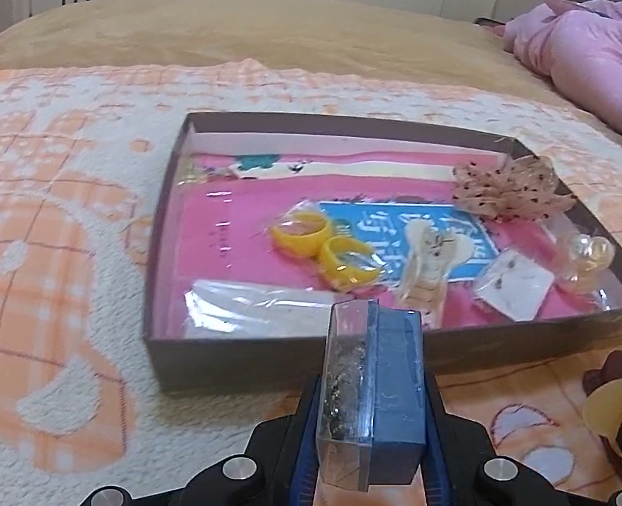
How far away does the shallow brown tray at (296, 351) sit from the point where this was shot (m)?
0.172
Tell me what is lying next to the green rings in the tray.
The rings in the tray are yellow, not green, and a blue card with white lettering lies next to them.
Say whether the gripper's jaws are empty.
No, they're holding something.
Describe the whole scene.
A shallow box with a pink interior sits on an orange and white patterned cover, holding several small items, some of them in clear wrapping. In front of it, a black gripper holds a small blue and clear plastic case. A tan surface and some pink fabric are visible behind.
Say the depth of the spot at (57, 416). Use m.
0.158
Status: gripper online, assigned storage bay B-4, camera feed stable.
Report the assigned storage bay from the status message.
Bay B-4.
